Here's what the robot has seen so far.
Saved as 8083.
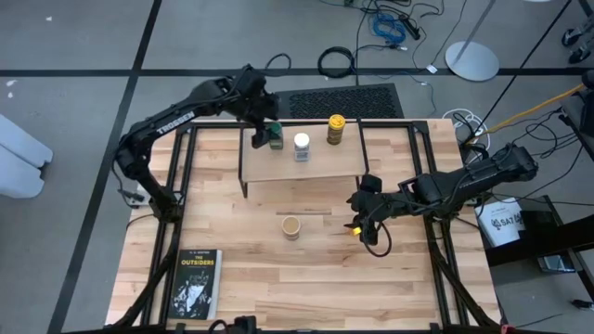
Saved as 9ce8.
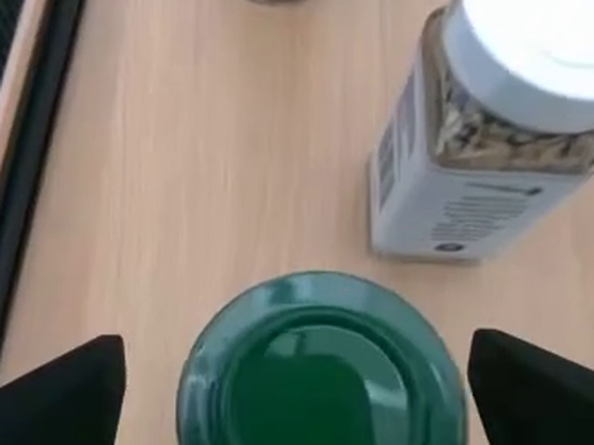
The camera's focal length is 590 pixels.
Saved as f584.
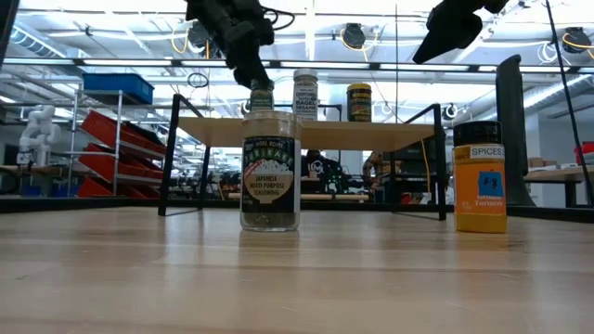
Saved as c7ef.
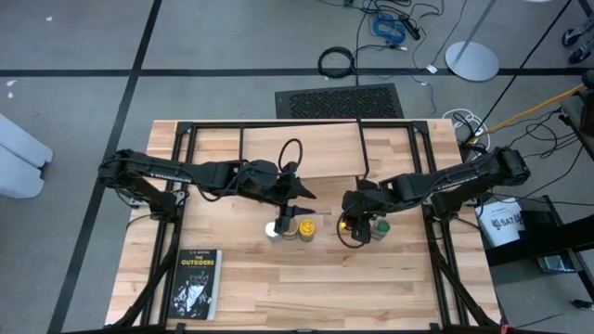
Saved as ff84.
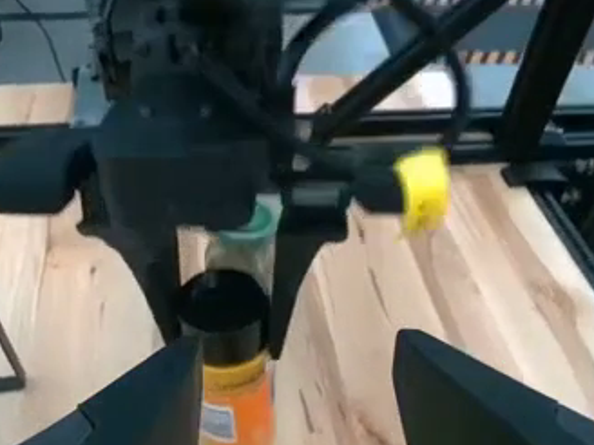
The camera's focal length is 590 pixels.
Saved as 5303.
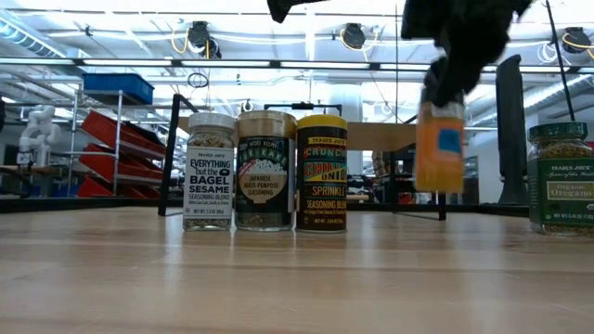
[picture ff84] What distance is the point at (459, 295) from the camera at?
About 48.5 cm.

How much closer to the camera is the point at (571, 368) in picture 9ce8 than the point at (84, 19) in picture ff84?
226.4 cm.

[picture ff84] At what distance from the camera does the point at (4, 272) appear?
About 46.2 cm.

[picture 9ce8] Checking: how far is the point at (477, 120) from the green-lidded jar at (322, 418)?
About 7.4 cm.

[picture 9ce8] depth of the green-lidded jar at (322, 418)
About 8.7 cm.

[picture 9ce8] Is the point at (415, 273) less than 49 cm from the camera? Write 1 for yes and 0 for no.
1

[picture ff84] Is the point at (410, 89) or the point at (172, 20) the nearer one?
The point at (172, 20).

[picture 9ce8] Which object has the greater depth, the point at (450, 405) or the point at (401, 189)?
The point at (401, 189).

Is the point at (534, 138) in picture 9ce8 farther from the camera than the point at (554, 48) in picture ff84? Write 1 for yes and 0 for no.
0

